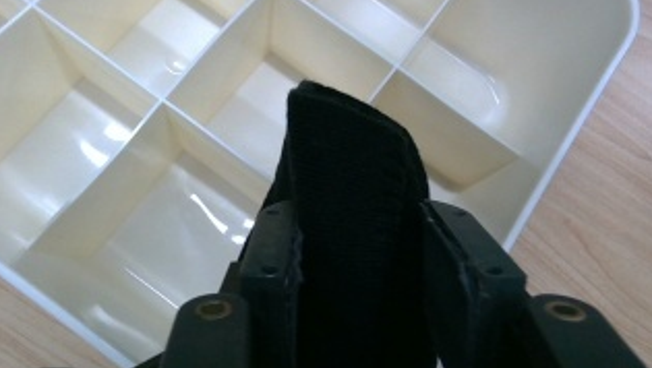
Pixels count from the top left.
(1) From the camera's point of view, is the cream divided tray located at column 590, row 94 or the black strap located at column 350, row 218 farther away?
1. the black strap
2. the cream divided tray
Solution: 2
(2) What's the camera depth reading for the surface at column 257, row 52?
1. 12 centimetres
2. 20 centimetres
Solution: 2
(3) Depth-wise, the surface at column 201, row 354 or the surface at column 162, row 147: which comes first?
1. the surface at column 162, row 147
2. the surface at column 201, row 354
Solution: 2
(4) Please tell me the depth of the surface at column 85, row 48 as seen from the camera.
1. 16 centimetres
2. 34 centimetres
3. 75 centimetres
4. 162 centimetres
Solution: 1
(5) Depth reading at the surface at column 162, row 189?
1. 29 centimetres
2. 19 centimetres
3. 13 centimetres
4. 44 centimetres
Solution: 2
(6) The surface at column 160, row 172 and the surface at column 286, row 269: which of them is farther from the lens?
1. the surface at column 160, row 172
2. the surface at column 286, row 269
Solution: 1
